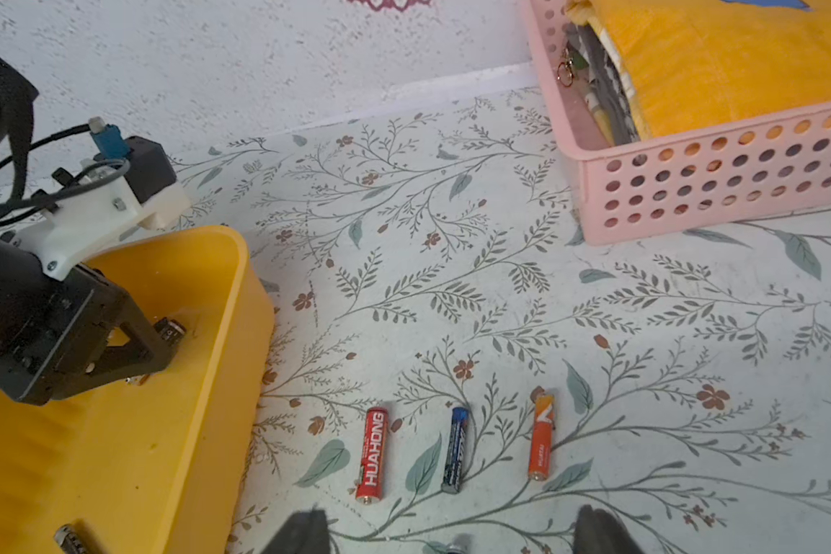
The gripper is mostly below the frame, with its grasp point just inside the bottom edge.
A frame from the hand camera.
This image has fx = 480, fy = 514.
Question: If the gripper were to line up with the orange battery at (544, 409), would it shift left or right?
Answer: Right

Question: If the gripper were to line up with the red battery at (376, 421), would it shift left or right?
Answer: Left

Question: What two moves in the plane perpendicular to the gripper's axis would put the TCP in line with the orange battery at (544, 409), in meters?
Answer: Right 0.050 m, down 0.096 m

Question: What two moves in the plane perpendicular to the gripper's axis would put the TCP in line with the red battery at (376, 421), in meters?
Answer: Left 0.044 m, down 0.112 m

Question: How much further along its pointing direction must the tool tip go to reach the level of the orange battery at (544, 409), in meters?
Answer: 0.143 m

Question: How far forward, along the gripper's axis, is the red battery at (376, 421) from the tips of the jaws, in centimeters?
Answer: 15.0 cm

